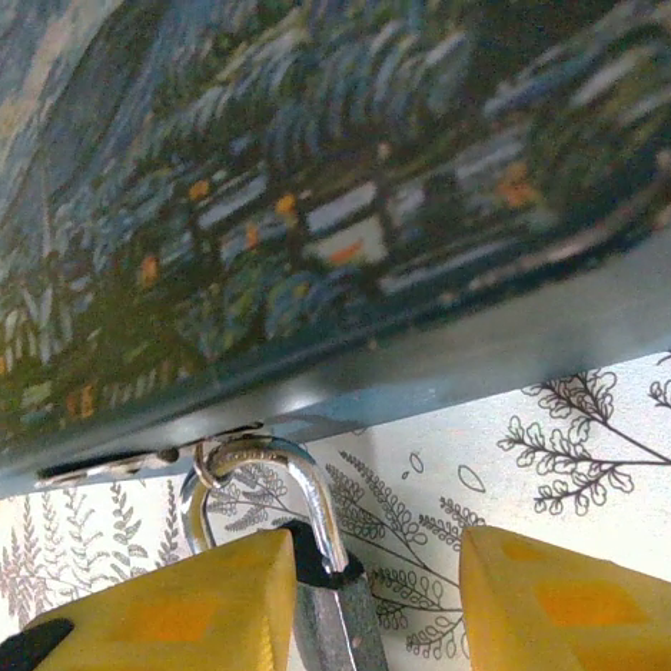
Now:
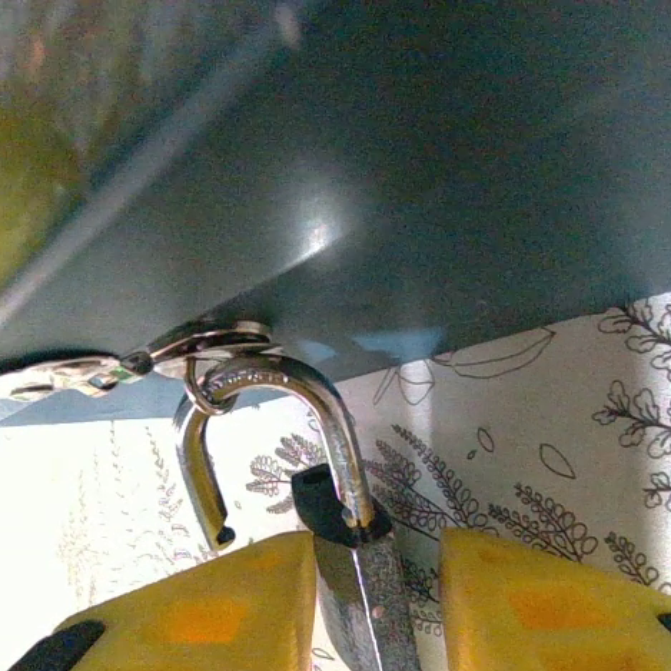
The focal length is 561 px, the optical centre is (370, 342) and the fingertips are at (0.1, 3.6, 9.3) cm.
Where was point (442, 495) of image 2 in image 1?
[382, 509]
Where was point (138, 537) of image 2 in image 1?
[91, 560]
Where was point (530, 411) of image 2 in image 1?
[450, 440]
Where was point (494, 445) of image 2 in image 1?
[423, 467]
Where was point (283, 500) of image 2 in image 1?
[242, 518]
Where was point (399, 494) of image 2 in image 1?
[346, 509]
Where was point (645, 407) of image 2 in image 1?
[535, 436]
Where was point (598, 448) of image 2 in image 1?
[501, 468]
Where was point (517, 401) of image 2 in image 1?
[441, 432]
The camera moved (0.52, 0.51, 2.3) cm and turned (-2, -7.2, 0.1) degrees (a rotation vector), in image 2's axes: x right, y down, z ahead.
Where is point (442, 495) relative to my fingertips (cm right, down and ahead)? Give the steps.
Same point in image 1: (382, 509)
Lens distortion: small, but the parallax is too slight for a reliable depth
Depth by eye ≈ 10.3 cm
Right of the camera = (x - centre x) × depth / focal length = (442 - 370) × 10.3 / 561 = 1.3 cm
Down from the camera = (y - centre y) × depth / focal length = (495 - 342) × 10.3 / 561 = 2.8 cm
Offset = (right, down, depth) - fingertips = (1.3, 2.8, 10.3) - (0.1, 3.6, 9.3) = (1.2, -0.8, 1.0) cm
If I closed now, would that point be between the fingertips? maybe
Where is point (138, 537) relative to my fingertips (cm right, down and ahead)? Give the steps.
Same point in image 1: (91, 560)
Lens distortion: small
Without the rotation = (91, 560) rotated by (2, 7.2, -0.1) degrees = (177, 528)
Shift in x = 177 - 138 = 39 px
Pixels from centre = 177 - 370 = -193 px
Depth = (focal length × move right - pixels from centre × move ahead) / shift = (561 × 0.52 - (-193) × 2.3) / 39 = (291.72 - (-443.9)) / 39 = 735.62 / 39 = 18.9 cm
Right of the camera = (x - centre x) × depth / focal length = (138 - 370) × 18.9 / 561 = -7.8 cm
Down from the camera = (y - centre y) × depth / focal length = (537 - 342) × 18.9 / 561 = 6.6 cm
Offset = (right, down, depth) - fingertips = (-7.8, 6.6, 18.9) - (0.1, 3.6, 9.3) = (-7.9, 3.0, 9.6) cm
If I closed now, would that point be between the fingertips? no
